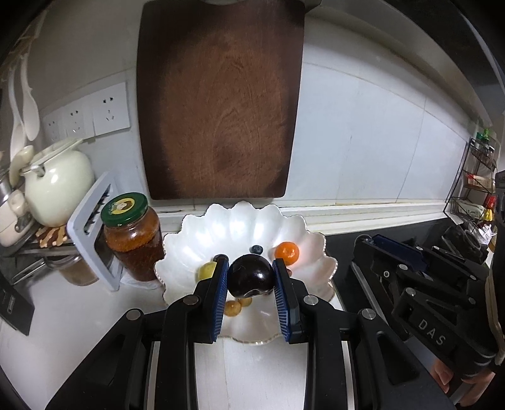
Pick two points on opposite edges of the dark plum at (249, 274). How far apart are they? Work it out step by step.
Real size ~ 2.5 cm
Opposite edges: (245, 254), (254, 296)
Size in pixels = sqrt((254 - 245)**2 + (296 - 254)**2) = 43 px
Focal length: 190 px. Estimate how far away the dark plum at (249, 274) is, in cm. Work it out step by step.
Distance from the camera = focal length * real size / size in pixels = 190 * 2.5 / 43 = 11.0 cm
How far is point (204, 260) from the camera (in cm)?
34.7
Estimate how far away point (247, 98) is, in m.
0.264
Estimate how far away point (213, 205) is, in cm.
38.3
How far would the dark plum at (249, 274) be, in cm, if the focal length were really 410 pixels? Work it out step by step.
Distance from the camera = focal length * real size / size in pixels = 410 * 2.5 / 43 = 23.8 cm
